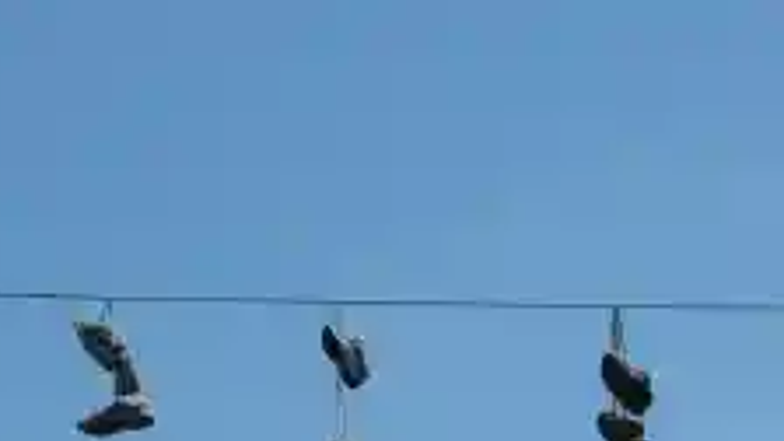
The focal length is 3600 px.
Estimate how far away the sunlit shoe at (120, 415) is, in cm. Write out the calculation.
Opposite edges: (76, 425), (153, 409)
Real size across the view: about 38.0 cm
Size in the image = sqrt((153 - 76)^2 + (425 - 409)^2) = 79 px
Depth = focal length * real size / size in the image = 3600 * 38.0 / 79 = 1731.6 cm
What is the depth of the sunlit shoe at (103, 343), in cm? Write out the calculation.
Opposite edges: (76, 320), (118, 368)
Real size across the view: about 30.4 cm
Size in the image = sqrt((118 - 76)^2 + (368 - 320)^2) = 64 px
Depth = focal length * real size / size in the image = 3600 * 30.4 / 64 = 1710.0 cm
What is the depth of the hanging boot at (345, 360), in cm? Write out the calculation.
Opposite edges: (326, 324), (363, 385)
Real size across the view: about 34.8 cm
Size in the image = sqrt((363 - 326)^2 + (385 - 324)^2) = 71 px
Depth = focal length * real size / size in the image = 3600 * 34.8 / 71 = 1764.5 cm
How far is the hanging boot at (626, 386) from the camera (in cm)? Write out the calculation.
Opposite edges: (602, 356), (651, 406)
Real size across the view: about 33.6 cm
Size in the image = sqrt((651 - 602)^2 + (406 - 356)^2) = 70 px
Depth = focal length * real size / size in the image = 3600 * 33.6 / 70 = 1728.0 cm
